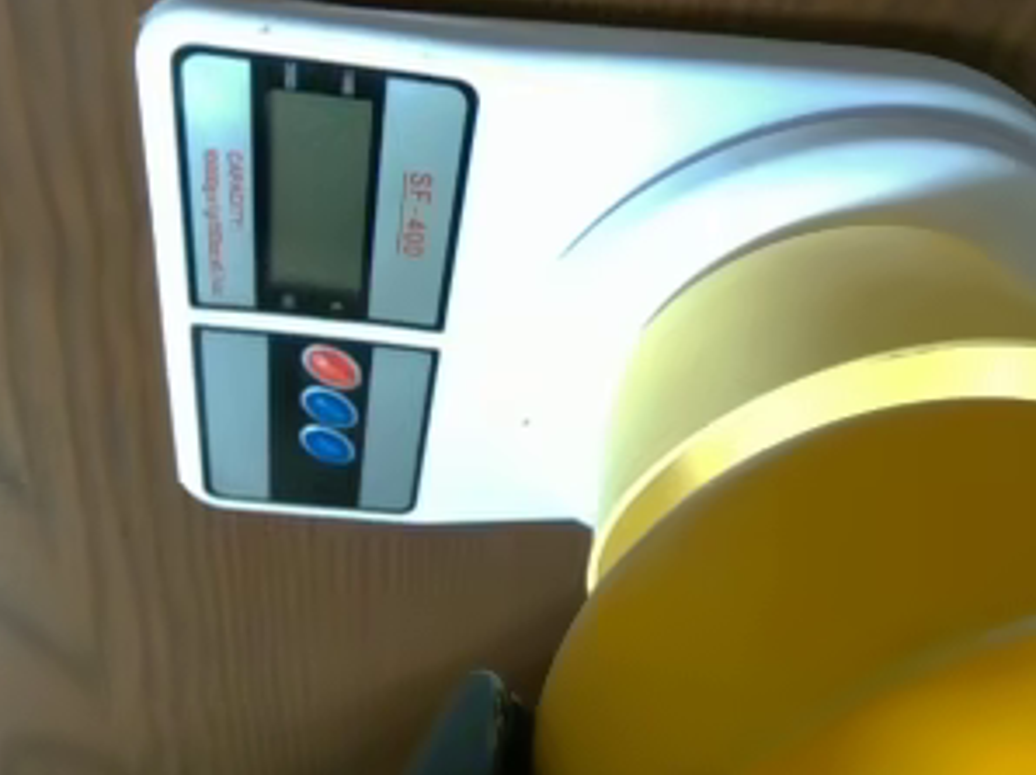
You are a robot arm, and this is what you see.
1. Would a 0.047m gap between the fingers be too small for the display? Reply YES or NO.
NO
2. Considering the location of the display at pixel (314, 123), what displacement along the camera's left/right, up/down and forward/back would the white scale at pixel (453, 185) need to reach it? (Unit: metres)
0.025m to the left, then 0.010m up, then 0.011m back
